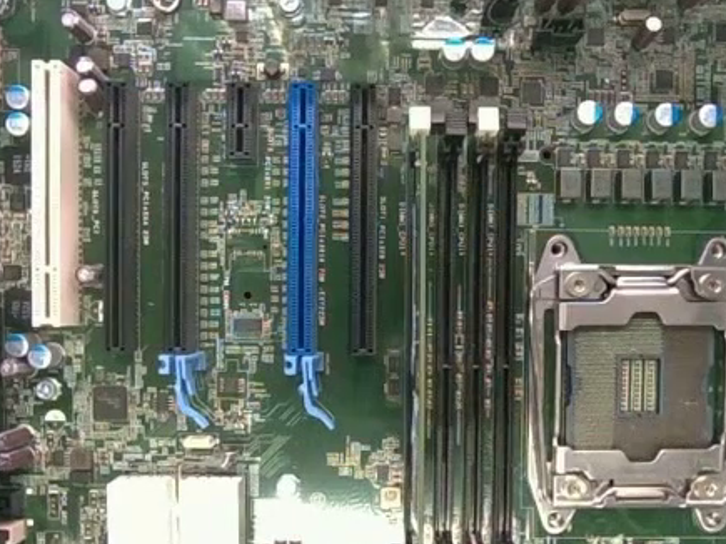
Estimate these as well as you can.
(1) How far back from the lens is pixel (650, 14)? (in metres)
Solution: 0.228 metres, roughly.
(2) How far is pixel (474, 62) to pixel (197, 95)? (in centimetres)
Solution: Approximately 9.6 centimetres.
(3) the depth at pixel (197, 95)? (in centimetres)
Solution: The camera is 23.5 centimetres from pixel (197, 95).
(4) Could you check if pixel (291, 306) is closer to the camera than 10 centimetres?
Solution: No.
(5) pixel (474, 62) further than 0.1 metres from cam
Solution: Yes.
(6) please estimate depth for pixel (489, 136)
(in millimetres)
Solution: The depth is 214 millimetres.
